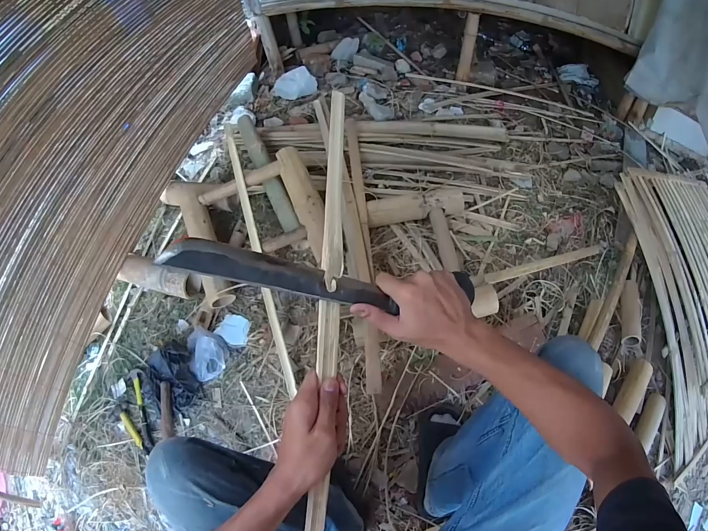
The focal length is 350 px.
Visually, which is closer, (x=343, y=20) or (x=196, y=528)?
(x=196, y=528)

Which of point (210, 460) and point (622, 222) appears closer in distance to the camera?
point (210, 460)

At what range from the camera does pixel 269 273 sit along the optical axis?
370 mm

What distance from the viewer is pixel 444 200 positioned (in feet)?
3.30

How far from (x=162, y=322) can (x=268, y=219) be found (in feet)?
1.62

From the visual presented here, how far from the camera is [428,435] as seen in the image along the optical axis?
2.548ft

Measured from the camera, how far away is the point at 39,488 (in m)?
0.64

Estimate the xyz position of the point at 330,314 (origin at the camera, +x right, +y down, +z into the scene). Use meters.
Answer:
(-0.027, 0.056, 0.396)

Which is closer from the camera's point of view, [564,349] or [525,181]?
[564,349]

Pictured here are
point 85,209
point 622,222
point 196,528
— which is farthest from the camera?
point 622,222

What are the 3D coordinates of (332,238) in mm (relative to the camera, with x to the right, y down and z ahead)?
(-25, -32, 418)

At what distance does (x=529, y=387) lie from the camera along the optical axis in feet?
1.08

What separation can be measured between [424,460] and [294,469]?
21.65 inches

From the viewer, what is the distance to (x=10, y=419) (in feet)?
1.80

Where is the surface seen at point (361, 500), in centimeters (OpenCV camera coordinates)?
(3.5, 56.6, 70.8)

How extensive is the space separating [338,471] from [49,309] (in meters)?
0.92

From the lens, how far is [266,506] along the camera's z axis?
29.8cm

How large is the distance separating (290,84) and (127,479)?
1663 millimetres

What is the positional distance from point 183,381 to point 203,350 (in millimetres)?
112

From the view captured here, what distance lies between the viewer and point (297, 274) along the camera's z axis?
1.268 feet

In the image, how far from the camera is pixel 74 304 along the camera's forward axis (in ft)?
2.60

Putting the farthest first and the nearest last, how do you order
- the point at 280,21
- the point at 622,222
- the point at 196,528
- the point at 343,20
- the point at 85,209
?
the point at 343,20 → the point at 280,21 → the point at 622,222 → the point at 85,209 → the point at 196,528

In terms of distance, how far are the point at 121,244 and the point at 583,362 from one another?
48.01 inches
